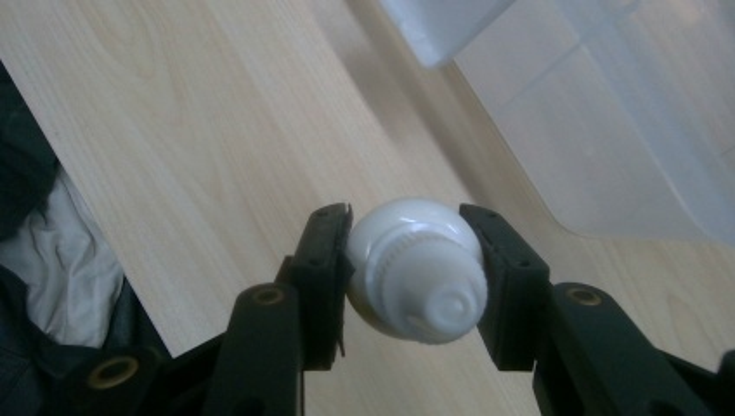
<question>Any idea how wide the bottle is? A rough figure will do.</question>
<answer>1 inch</answer>
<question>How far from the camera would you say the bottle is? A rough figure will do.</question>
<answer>3 inches</answer>
